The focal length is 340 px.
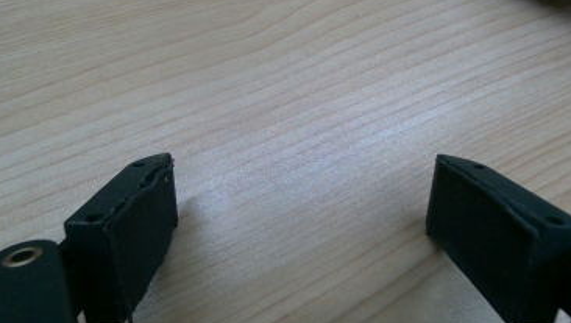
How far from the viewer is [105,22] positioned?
143 mm

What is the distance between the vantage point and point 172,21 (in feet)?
0.475

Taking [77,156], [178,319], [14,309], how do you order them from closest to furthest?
[14,309] → [178,319] → [77,156]

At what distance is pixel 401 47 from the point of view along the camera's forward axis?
0.142 metres

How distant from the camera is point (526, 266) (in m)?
0.064

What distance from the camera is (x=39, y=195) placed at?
0.106 meters

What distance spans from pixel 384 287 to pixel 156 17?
0.139 meters

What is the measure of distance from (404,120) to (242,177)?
62 millimetres

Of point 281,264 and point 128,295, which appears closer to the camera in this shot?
point 128,295

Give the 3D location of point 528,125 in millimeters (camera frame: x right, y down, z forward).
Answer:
(88, -13, 127)

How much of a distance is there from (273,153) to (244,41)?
5.5 cm

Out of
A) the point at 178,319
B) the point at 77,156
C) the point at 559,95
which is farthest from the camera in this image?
the point at 559,95

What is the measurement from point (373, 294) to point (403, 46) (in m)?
0.100

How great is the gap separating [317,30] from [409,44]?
3.9 cm

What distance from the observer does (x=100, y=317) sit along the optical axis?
0.215 feet

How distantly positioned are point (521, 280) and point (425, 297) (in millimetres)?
37

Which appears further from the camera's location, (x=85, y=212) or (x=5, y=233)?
(x=5, y=233)

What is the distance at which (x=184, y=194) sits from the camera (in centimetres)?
10.9

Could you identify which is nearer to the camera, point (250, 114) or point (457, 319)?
point (457, 319)

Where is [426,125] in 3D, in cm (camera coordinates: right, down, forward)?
(5.1, -1.3, 12.5)

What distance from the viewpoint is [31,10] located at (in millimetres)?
145

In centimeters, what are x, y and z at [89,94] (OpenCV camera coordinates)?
(-7.5, -2.6, 12.5)

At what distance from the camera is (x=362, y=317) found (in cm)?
9.5
